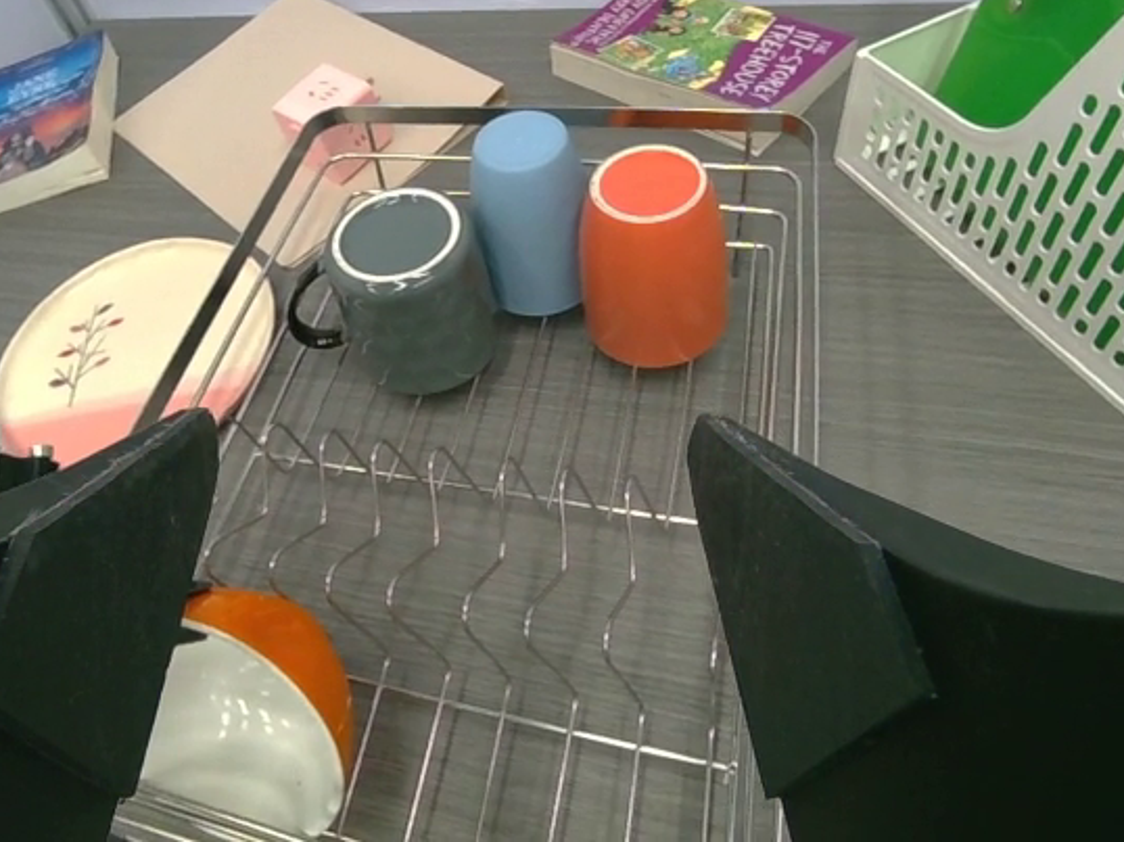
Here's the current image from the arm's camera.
Input: Is pulling the grey mug seen at column 404, row 266 to the right in the photo a way to move it away from the orange mug seen at column 654, row 235?
Output: no
Input: If the orange mug seen at column 654, row 235 tows the grey mug seen at column 404, row 266 behind it, which way is the pair heading in the image, left or right?
Output: right
